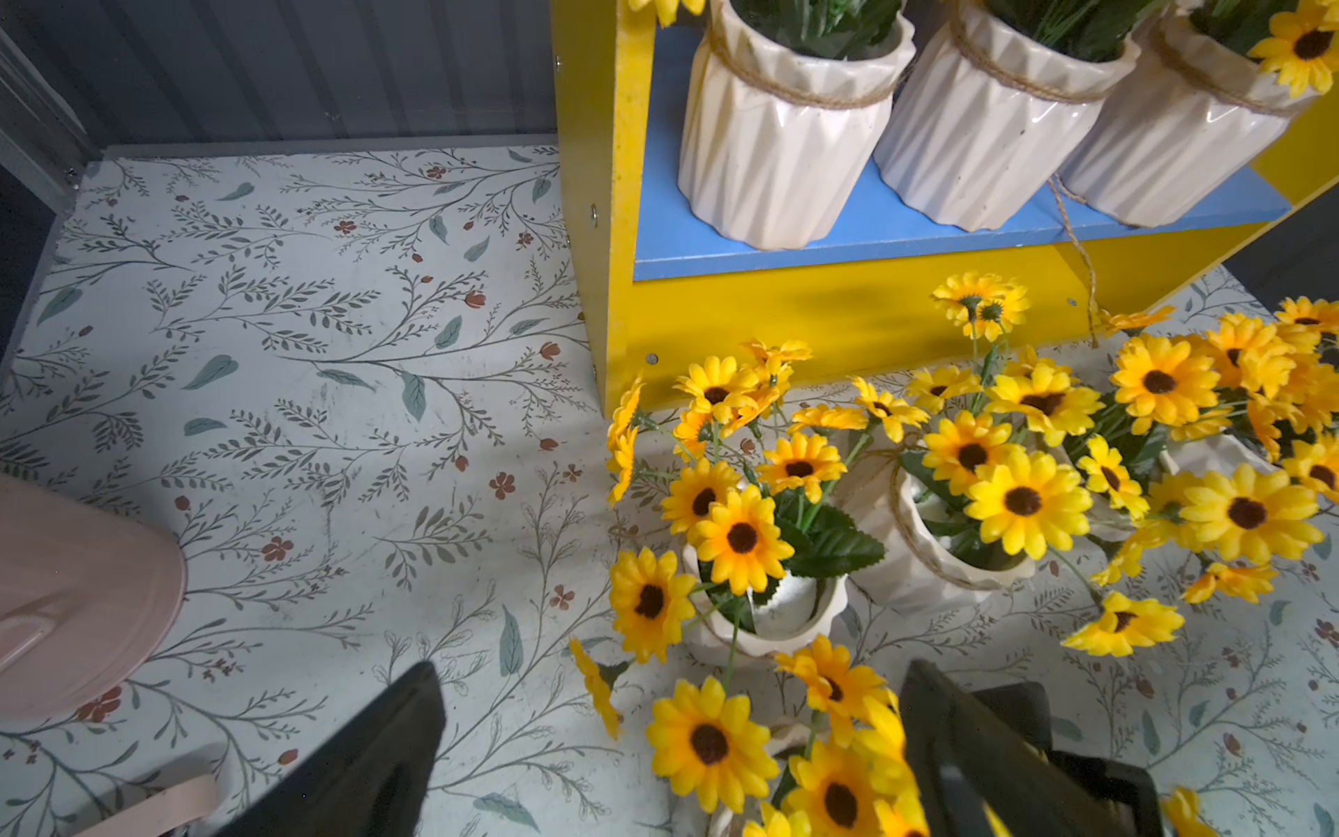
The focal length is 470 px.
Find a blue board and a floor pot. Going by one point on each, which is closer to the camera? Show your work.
Blue board: at (881, 228), depth ≈ 25.7 cm
Floor pot: at (788, 114), depth ≈ 18.1 cm
Depths: 18.1 < 25.7
Closer to the camera: floor pot
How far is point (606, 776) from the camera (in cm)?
24.6
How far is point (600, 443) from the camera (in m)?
0.331
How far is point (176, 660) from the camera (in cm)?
24.2
